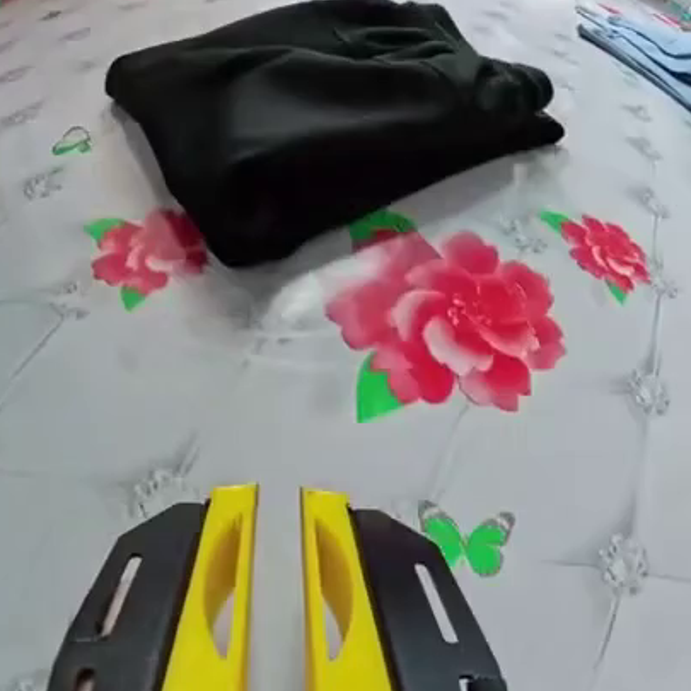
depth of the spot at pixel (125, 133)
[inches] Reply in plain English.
From the viewpoint of this photo, the spot at pixel (125, 133) is 15.4in away.
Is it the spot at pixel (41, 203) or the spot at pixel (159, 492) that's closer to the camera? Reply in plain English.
Between the spot at pixel (41, 203) and the spot at pixel (159, 492), the one closer to the camera is the spot at pixel (159, 492).
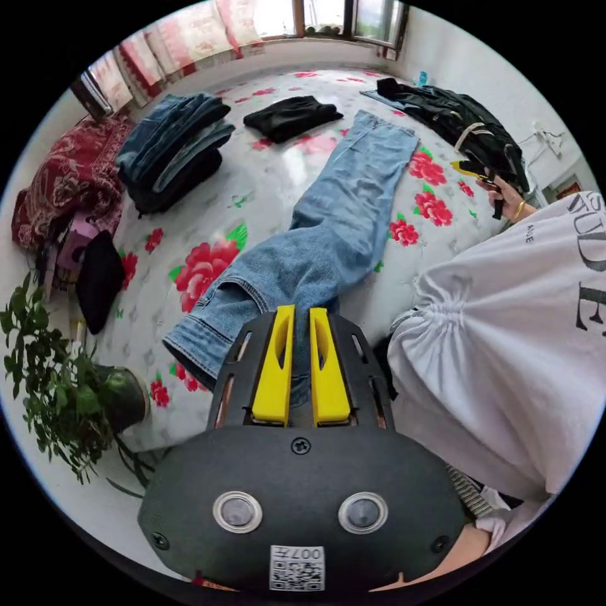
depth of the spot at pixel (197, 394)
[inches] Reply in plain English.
From the viewpoint of this photo, the spot at pixel (197, 394) is 14.2in away.
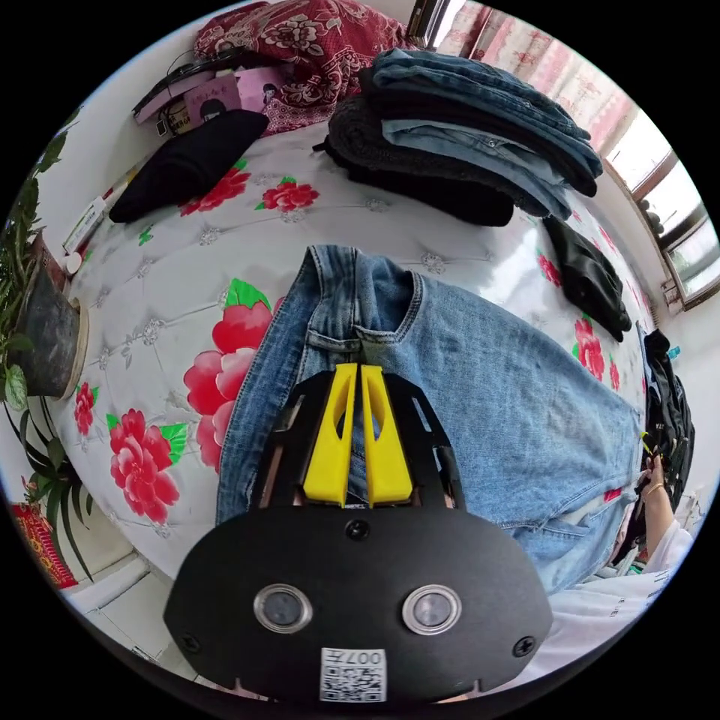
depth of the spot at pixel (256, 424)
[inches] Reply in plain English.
From the viewpoint of this photo, the spot at pixel (256, 424) is 7.0in away.
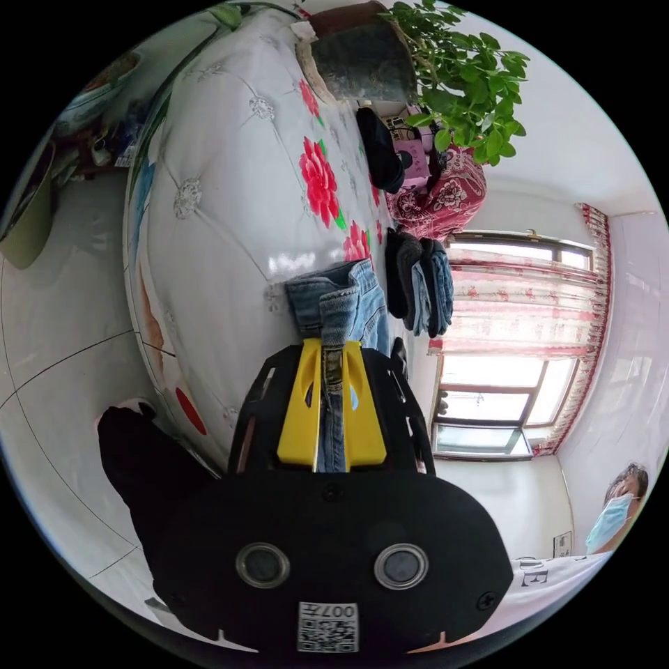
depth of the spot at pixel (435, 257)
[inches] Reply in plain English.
From the viewpoint of this photo, the spot at pixel (435, 257) is 23.7in away.
